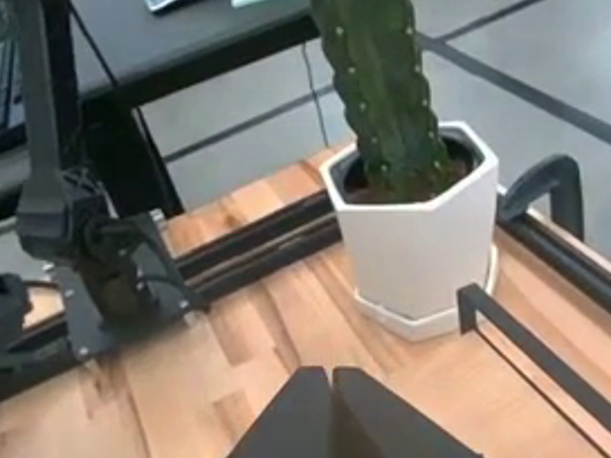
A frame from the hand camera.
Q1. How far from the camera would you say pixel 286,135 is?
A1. 2.758 m

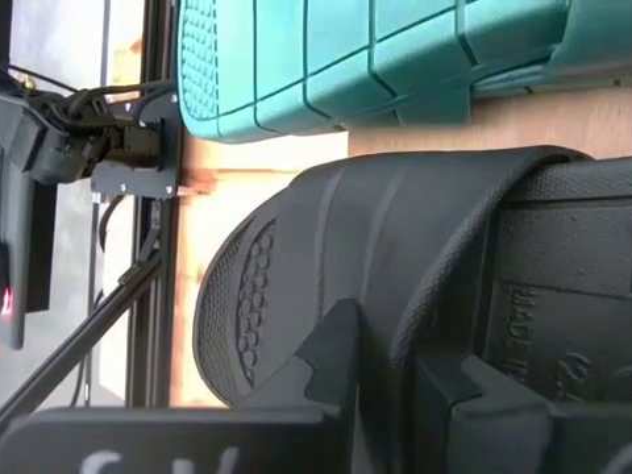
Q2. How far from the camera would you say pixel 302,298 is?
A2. 0.123 m

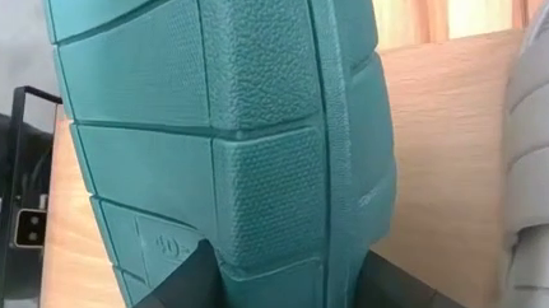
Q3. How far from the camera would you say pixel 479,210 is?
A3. 0.181 m

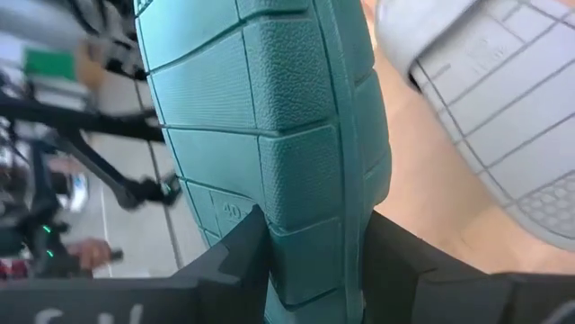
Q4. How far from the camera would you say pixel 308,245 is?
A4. 0.085 m

